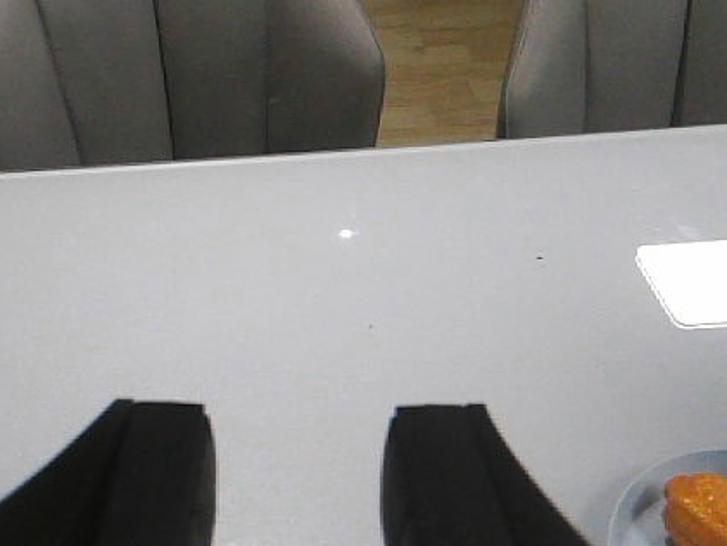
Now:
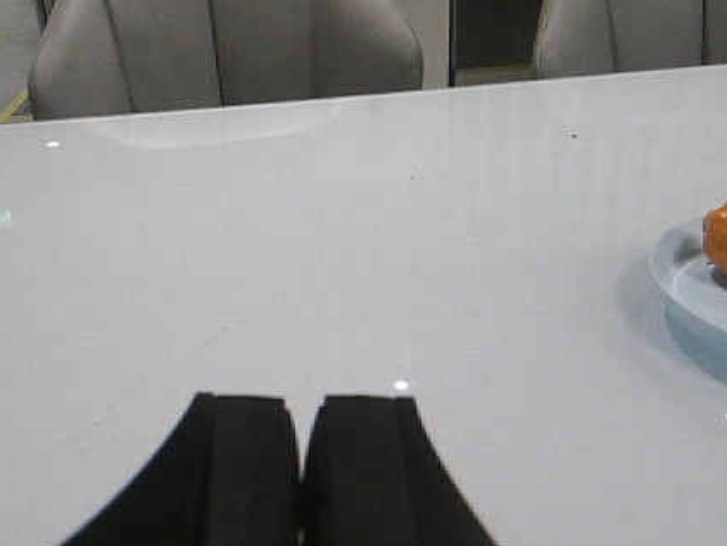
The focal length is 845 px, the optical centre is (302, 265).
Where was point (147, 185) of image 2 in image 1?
[88, 318]
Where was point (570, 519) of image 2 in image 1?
out of view
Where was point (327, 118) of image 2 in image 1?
[282, 196]
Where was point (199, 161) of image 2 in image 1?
[144, 272]
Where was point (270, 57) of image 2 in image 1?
[220, 50]
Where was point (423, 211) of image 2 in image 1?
[381, 393]
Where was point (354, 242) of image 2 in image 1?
[309, 448]
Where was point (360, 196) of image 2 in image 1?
[315, 356]
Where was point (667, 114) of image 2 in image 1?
[637, 223]
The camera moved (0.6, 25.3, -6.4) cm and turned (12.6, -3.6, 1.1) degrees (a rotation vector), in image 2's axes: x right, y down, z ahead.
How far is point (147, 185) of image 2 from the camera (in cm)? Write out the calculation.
Same point in image 1: (88, 318)
Lens distortion: small
Corrected for the turn = (88, 318) rotated by (-12.6, 3.6, -1.1) degrees = (140, 512)
Disparity in y = 512 - 185 = 327 px
Pixels from centre = 512 - 265 = 247 px
Depth = (focal length × move down - pixels from centre × move ahead) / disparity = (845 × 25.3 - 247 × (-6.4)) / 327 = (21378.5 - (-1580.8)) / 327 = 22959.3 / 327 = 70.2 cm
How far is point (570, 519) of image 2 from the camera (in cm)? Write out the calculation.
Same point in image 1: out of view, so can't triangulate
Depth ≈ 33.9 cm
